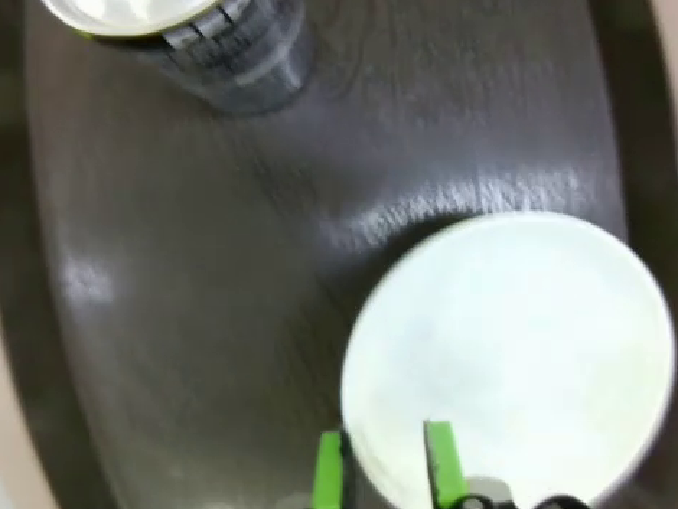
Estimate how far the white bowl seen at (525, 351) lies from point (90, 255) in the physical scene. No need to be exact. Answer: 0.17 meters.
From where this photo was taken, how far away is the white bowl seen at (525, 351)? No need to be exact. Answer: 0.17 meters.
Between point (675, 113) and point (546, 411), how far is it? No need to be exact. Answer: 0.15 meters.
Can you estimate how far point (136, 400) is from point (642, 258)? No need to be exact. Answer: 0.23 meters.
